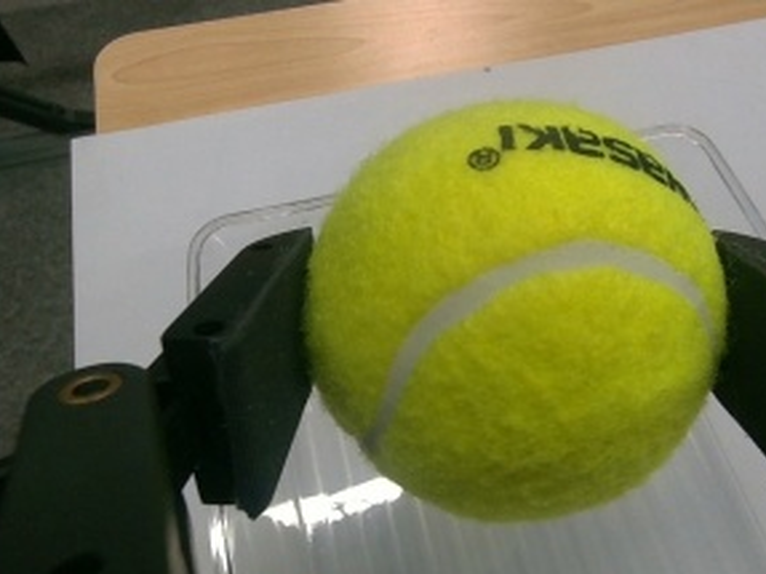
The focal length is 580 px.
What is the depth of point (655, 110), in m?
0.287
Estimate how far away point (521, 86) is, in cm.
29.0
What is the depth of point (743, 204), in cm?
26.2
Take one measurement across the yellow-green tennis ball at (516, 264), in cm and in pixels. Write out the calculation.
Actual span ≈ 5.5 cm
Opposite edges: (516, 102), (516, 519)
Apparent span = 519 − 102 = 417 px
